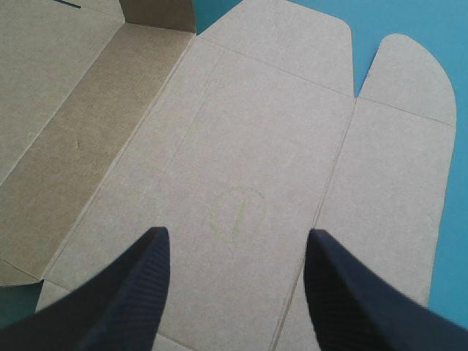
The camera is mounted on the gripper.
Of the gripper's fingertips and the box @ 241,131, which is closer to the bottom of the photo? the gripper's fingertips
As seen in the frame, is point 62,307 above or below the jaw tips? below
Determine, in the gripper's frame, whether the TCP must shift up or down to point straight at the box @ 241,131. down
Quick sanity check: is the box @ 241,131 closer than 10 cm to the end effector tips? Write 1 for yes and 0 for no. 0
